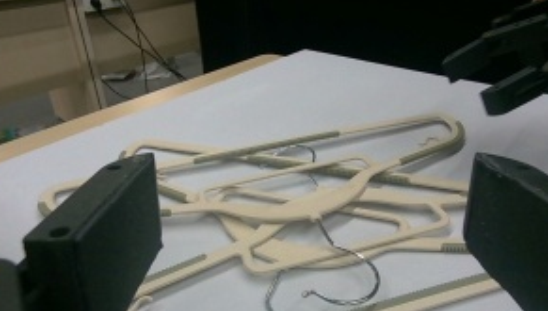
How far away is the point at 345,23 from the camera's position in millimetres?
1220

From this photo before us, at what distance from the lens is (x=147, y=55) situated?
177.9 cm

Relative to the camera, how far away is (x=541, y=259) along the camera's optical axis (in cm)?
7.3

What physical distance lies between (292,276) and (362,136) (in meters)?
0.212

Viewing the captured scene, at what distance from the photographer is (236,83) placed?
595 mm

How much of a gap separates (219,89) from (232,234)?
0.319 meters

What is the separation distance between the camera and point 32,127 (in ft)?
6.396

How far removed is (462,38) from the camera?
3.204 feet

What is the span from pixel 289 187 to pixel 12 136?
191.6cm

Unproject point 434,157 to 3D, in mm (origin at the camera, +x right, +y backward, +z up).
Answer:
(156, -394, -2)

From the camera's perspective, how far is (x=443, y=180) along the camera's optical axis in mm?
349

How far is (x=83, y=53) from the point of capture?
160.2cm

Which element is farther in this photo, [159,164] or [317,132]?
[317,132]

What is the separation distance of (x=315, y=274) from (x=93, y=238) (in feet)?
0.712

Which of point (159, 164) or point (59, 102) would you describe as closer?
point (159, 164)

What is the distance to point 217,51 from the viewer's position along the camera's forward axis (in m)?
1.542

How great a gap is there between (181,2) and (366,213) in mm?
1721

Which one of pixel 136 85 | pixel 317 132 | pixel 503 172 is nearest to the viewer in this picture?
pixel 503 172

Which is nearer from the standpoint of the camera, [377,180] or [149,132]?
[377,180]

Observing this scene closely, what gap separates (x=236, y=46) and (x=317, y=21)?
382 mm

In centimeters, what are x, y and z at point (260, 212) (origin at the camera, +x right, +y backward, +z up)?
(-1.0, -32.1, -4.4)

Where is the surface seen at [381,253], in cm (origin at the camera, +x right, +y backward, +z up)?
(7.4, -28.2, -6.7)

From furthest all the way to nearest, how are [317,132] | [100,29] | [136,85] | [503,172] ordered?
[136,85] > [100,29] > [317,132] > [503,172]
